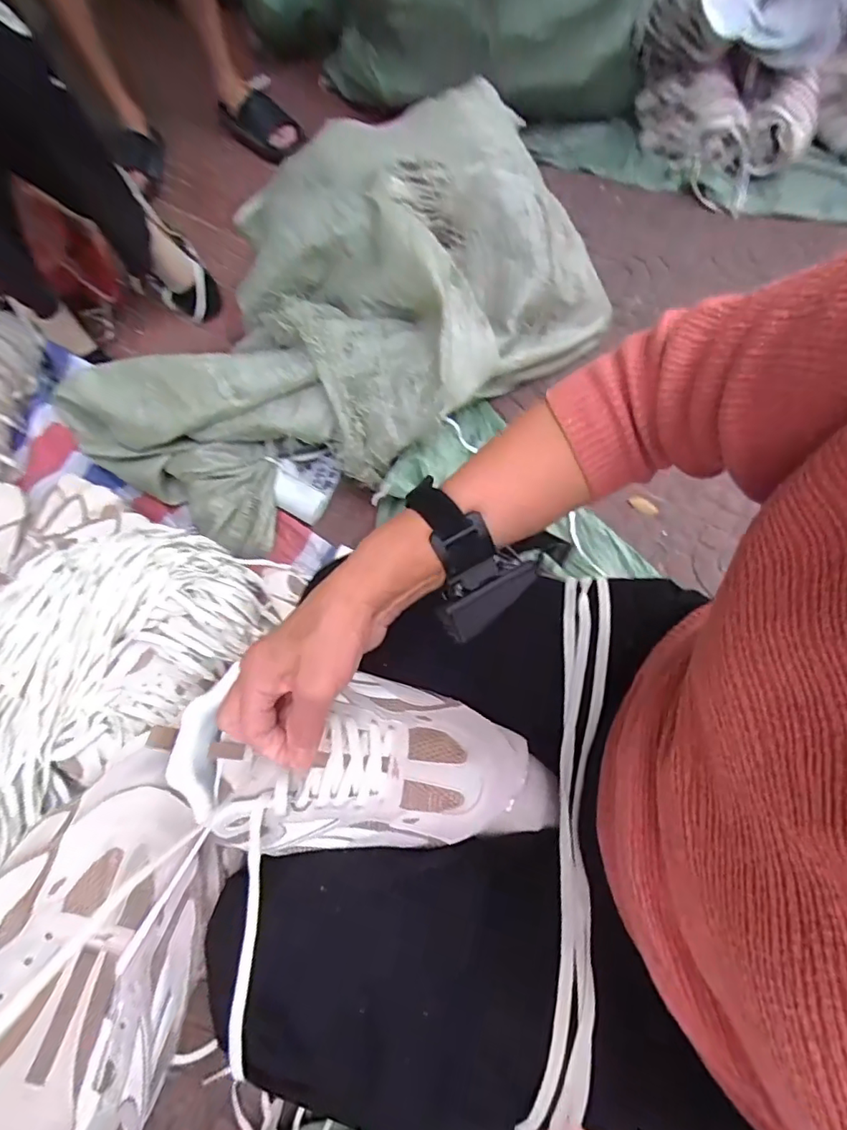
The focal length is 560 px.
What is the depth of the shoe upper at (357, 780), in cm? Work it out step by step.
Opposite edges: (170, 755), (555, 782)
Real size ≈ 28.9 cm
Size in the image = √((555 − 170)² + (782 − 755)²) = 386 px
Distance from the camera = focal length × real size / size in the image = 560 × 28.9 / 386 = 41.9 cm
